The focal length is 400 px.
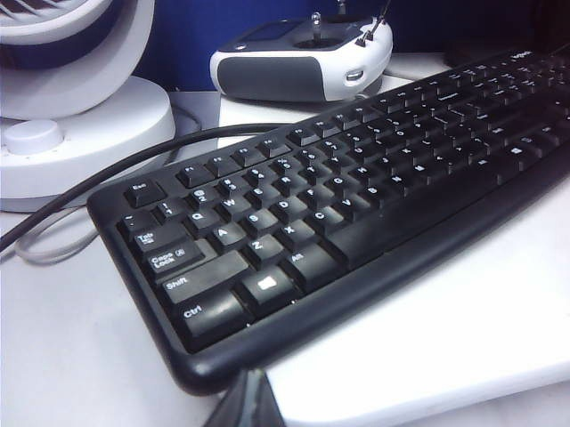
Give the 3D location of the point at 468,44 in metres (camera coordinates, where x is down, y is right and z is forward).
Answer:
(-0.210, 0.215, 0.499)

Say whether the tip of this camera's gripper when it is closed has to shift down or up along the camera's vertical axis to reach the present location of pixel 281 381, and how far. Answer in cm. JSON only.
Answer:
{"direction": "down", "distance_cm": 2.8}

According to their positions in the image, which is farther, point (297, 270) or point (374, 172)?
point (374, 172)

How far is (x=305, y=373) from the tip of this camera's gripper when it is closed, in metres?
0.073

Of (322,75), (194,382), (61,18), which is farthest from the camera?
(322,75)

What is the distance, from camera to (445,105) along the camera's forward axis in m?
0.312

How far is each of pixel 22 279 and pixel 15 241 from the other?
0.158 feet

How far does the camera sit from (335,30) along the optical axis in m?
0.393

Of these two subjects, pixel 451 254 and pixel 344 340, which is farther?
pixel 451 254

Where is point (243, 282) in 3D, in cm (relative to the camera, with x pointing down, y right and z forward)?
(3.0, -2.2, 17.7)

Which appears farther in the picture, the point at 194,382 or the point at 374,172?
the point at 374,172

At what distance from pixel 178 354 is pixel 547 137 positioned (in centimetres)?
26.6

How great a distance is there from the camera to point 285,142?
275 millimetres

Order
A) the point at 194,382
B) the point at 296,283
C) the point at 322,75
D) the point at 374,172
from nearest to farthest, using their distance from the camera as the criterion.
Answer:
the point at 194,382
the point at 296,283
the point at 374,172
the point at 322,75

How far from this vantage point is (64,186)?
33.5cm

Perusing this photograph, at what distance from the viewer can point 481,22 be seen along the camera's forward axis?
0.508 metres

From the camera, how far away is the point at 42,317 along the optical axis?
0.254m

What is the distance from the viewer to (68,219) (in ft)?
1.091

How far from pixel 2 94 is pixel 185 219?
0.900ft

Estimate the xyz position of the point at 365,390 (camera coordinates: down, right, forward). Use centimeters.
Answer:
(6.8, 2.8, 15.6)

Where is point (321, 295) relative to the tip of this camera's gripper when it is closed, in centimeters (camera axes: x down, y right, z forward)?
(-0.3, 2.1, 7.9)

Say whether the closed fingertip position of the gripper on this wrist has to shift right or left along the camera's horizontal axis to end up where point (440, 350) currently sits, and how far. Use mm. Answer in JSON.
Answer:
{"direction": "right", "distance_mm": 71}

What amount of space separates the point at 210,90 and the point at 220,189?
0.393 metres

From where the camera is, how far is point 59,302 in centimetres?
26.4

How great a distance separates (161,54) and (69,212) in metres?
0.297

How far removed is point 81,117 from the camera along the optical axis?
37.8cm

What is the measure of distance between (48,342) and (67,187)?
0.145 m
